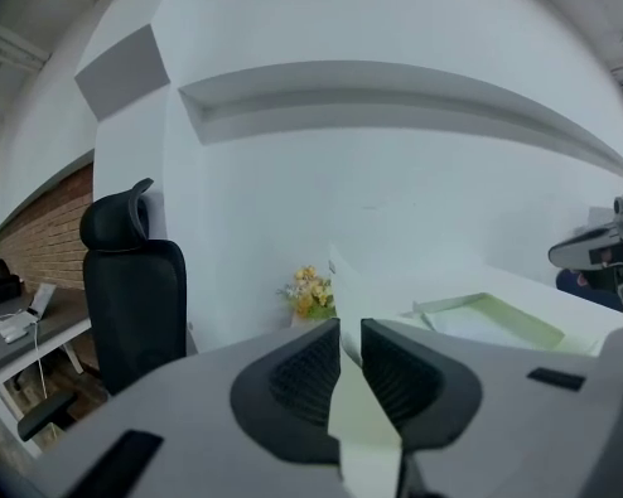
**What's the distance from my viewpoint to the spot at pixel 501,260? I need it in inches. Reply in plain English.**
The camera sees the spot at pixel 501,260 at a depth of 24.3 in.

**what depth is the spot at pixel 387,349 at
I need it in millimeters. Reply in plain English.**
Relative to the camera, the spot at pixel 387,349 sits at a depth of 81 mm.

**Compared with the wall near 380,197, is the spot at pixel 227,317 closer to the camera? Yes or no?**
No.

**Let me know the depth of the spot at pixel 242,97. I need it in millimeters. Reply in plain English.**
Looking through the camera, the spot at pixel 242,97 is about 547 mm away.

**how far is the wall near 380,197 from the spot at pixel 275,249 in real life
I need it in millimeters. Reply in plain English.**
The spot at pixel 275,249 and the wall near 380,197 sit about 401 mm from each other.

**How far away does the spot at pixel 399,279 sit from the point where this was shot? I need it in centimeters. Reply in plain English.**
From the viewpoint of this photo, the spot at pixel 399,279 is 65.1 cm away.

